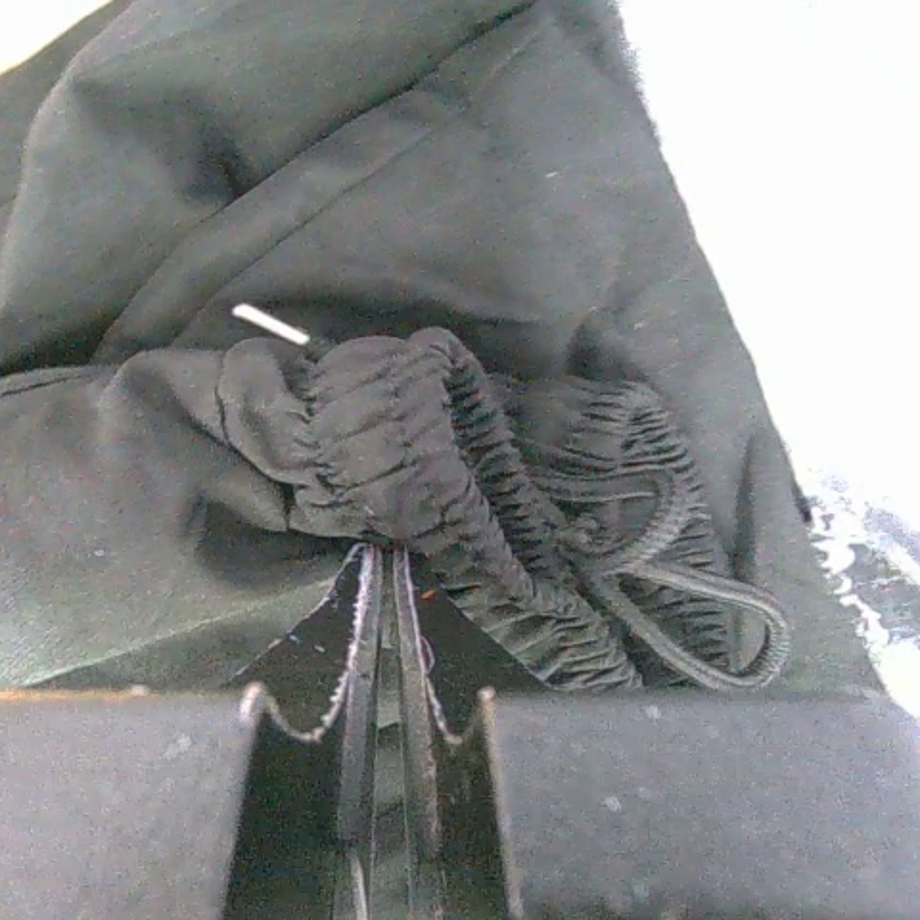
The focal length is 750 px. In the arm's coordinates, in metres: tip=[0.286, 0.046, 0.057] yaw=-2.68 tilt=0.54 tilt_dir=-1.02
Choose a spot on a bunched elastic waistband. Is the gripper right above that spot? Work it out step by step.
Bunched elastic waistband: pixel (409, 432)
Spot straight below the gripper: (400, 484)
Offset right in the image ≈ 0.004 m
Offset up in the image ≈ 0.029 m
Image right, in the arm's axes = (cos(yaw), sin(yaw)) = (cos(-2.68), sin(-2.68)) = (-0.895, -0.445)
Image up, in the arm's axes = (-sin(yaw), cos(yaw)) = (0.445, -0.895)
Move = offset right * image right + offset up * image up = 0.004 * (-0.895, -0.445) + 0.029 * (0.445, -0.895) = (0.009, -0.028) m
Goal = tip + move = (0.286, 0.046) + (0.009, -0.028) = (0.295, 0.018) m
Distance to move = sqrt(0.009^2 + (-0.028)^2) = 0.029 m
Lined up (within 0.02 m)? 0.029 >= 0.02, so no
